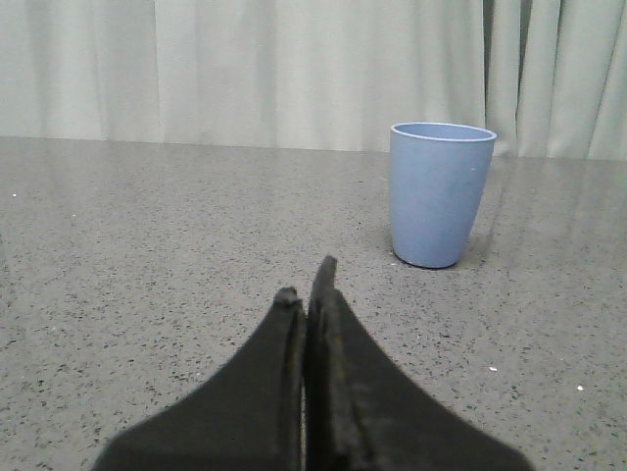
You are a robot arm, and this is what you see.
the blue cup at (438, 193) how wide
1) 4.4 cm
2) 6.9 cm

2

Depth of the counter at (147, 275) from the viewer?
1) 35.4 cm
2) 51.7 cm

1

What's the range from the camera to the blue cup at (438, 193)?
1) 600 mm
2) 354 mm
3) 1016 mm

2

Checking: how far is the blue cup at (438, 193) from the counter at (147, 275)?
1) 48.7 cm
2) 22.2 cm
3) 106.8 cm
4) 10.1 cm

2

